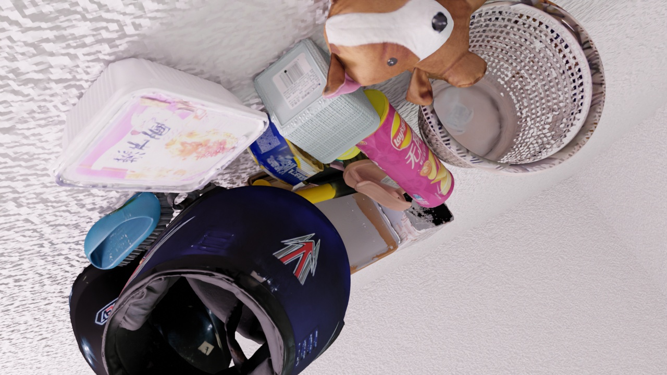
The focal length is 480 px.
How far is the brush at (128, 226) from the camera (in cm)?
59.8
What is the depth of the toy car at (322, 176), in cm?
79.4
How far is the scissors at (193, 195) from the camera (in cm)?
63.9
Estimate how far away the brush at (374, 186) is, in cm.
72.4
